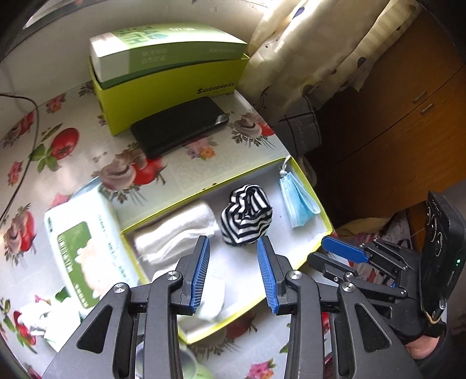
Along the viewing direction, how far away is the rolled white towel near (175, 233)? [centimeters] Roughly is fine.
~20 centimeters
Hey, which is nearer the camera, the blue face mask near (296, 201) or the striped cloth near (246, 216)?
the striped cloth
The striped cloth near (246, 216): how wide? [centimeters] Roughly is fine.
~7 centimeters
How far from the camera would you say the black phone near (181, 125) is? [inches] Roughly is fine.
~11 inches
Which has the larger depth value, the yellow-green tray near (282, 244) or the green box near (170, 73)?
the yellow-green tray
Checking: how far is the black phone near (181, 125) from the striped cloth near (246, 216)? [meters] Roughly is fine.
~0.18 meters
